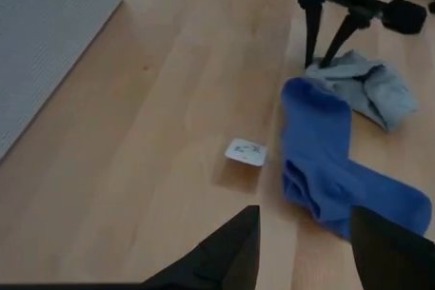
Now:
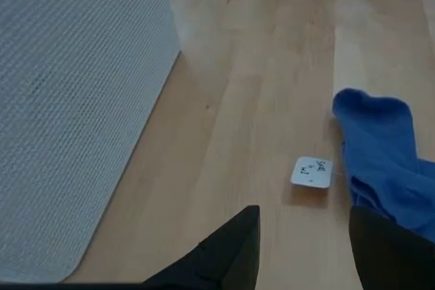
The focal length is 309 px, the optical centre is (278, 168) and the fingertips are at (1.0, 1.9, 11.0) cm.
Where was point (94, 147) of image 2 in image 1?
[3, 83]
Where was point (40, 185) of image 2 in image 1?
out of view
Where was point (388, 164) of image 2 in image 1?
[322, 158]
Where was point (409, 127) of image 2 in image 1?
[347, 128]
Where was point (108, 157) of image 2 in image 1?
[19, 96]
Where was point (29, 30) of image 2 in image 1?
out of view
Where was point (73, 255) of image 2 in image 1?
out of view
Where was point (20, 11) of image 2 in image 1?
out of view
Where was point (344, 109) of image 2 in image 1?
[290, 97]
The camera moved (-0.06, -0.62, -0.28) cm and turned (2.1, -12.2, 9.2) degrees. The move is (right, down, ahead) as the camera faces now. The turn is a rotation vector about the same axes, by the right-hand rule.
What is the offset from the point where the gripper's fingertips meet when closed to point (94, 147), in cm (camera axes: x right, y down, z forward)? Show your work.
Same point in image 1: (3, 83)
Lens distortion: small
With the camera's turn undone = (3, 83) rotated by (-2.1, 12.2, -9.2) degrees = (97, 140)
Parallax in y = 140 − 147 = -7 px, too small to triangulate
Depth ≈ 26.4 cm
Right of the camera = (x − centre x) × depth ÷ focal length = (94 − 278) × 26.4 ÷ 309 = -15.7 cm
Down from the camera = (y − centre y) × depth ÷ focal length = (147 − 168) × 26.4 ÷ 309 = -1.8 cm
From the fingertips = (right, down, depth) − fingertips = (-15.7, -1.8, 26.4) − (1.0, 1.9, 11.0) = (-16.7, -3.7, 15.4) cm
If I closed now, would that point be between the fingertips? no
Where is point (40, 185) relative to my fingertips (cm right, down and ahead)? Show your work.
Same point in image 1: out of view, so can't triangulate
Depth ≈ 21.3 cm
Right of the camera ≈ -16.6 cm
Down from the camera ≈ 1.2 cm
From the fingertips = (right, down, depth) − fingertips = (-16.6, 1.2, 21.3) − (1.0, 1.9, 11.0) = (-17.6, -0.7, 10.3) cm
If I closed now, would that point be between the fingertips? no
